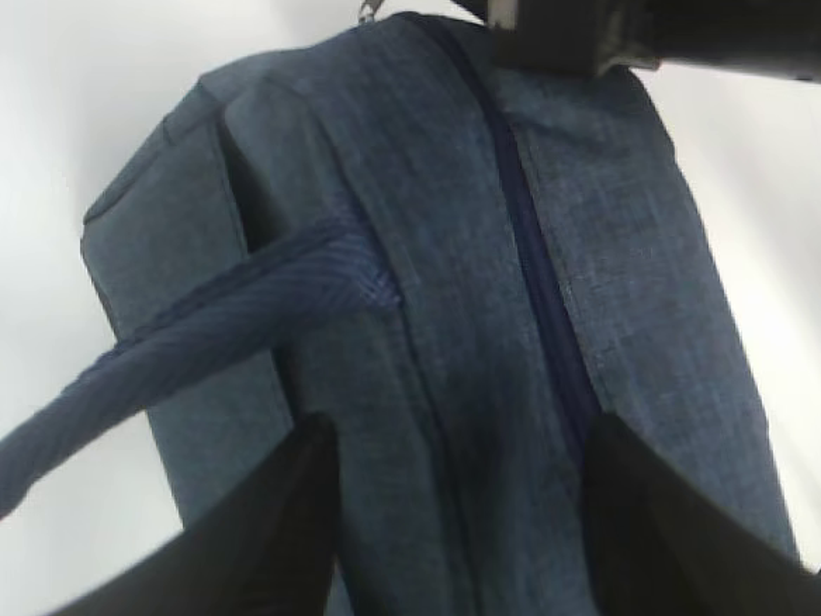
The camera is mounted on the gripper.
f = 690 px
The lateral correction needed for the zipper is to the right.
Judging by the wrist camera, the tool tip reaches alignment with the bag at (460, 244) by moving up.
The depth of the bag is 0.11 m.
